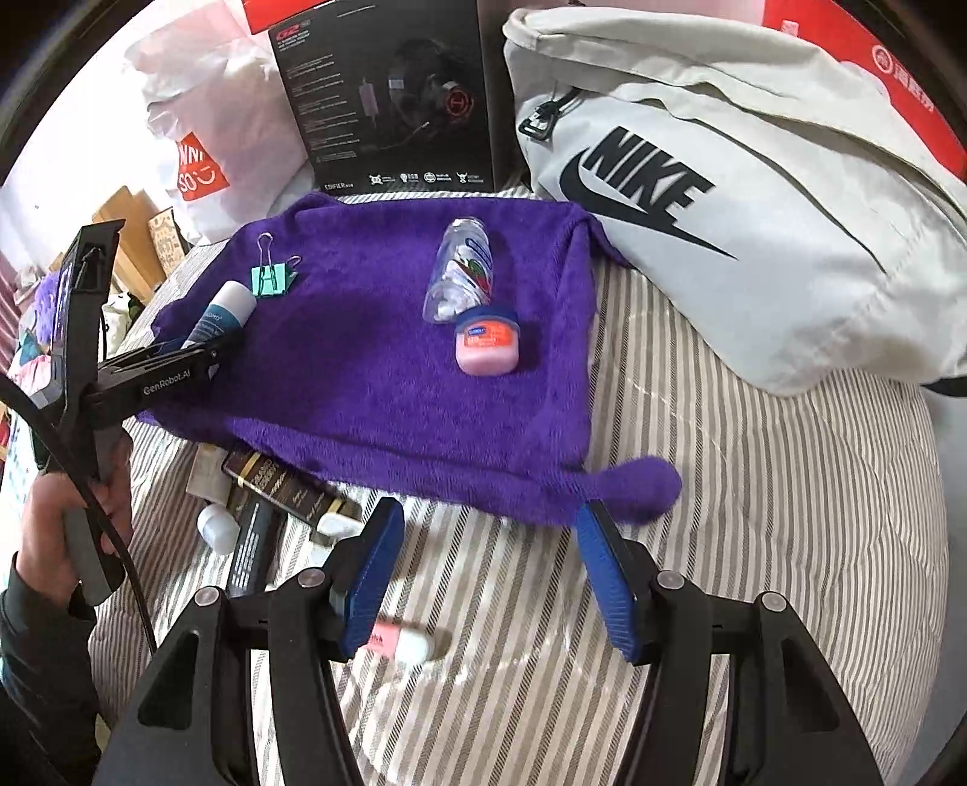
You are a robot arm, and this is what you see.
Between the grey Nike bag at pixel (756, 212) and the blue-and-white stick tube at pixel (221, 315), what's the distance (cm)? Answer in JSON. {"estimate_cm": 34.2}
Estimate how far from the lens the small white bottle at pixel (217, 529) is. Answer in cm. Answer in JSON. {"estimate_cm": 15.3}
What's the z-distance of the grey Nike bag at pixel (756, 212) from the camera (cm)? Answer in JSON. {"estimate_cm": 12.6}
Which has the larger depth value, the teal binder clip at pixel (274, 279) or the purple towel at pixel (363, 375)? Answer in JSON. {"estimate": "teal binder clip"}
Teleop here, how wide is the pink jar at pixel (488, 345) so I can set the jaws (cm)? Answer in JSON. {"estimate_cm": 3.4}
